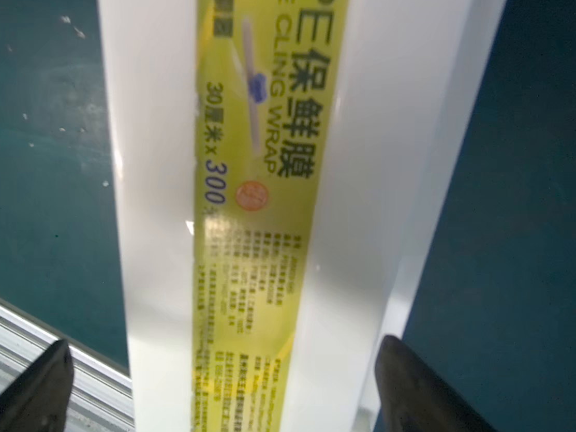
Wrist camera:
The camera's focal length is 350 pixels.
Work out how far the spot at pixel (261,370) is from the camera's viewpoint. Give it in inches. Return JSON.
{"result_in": 4.5}
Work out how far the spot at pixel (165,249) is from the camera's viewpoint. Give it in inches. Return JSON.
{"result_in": 3.6}
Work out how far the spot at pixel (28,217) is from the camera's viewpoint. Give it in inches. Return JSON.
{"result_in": 7.6}
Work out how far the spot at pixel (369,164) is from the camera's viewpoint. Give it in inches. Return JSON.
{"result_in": 3.4}
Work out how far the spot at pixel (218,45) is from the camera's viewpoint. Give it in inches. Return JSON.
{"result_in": 2.7}
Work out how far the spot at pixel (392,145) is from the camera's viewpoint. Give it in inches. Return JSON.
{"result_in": 3.4}
